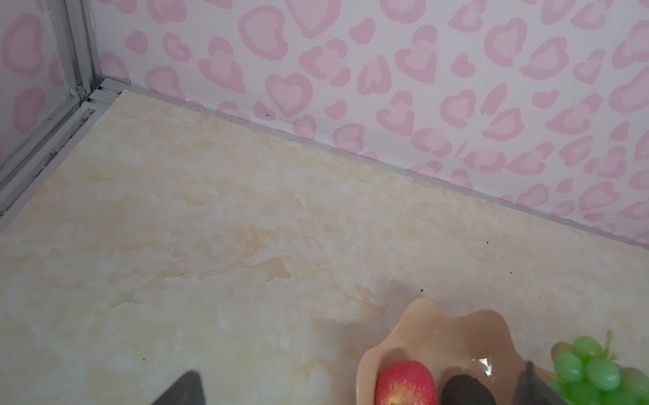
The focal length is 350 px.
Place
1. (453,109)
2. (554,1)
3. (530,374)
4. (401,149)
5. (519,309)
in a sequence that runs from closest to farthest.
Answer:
(530,374), (554,1), (519,309), (453,109), (401,149)

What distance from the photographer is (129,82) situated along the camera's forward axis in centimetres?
57.6

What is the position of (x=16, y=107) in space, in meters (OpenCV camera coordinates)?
(-0.381, -0.113, 0.476)

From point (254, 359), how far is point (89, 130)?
346mm

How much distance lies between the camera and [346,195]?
1.752 ft

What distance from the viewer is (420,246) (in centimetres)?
51.1

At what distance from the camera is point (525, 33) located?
0.455m

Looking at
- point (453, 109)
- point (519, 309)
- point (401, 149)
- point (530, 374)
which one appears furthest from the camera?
point (401, 149)

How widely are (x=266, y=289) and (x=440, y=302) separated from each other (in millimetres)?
227

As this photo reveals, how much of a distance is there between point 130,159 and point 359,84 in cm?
32.6

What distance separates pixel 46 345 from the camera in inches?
13.02

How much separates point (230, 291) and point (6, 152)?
0.340 metres

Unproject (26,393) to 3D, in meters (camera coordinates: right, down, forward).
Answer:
(-0.233, 0.140, 0.308)

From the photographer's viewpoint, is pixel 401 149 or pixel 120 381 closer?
pixel 120 381

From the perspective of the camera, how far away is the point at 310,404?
0.352m

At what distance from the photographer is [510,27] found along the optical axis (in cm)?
45.3

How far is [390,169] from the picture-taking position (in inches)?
23.81

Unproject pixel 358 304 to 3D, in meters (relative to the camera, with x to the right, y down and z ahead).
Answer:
(0.042, 0.115, 0.429)

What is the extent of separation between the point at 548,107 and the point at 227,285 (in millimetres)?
527

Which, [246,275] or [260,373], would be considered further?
[246,275]

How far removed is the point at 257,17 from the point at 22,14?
268 mm

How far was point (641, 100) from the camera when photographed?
49.8 cm

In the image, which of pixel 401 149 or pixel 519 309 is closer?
pixel 519 309
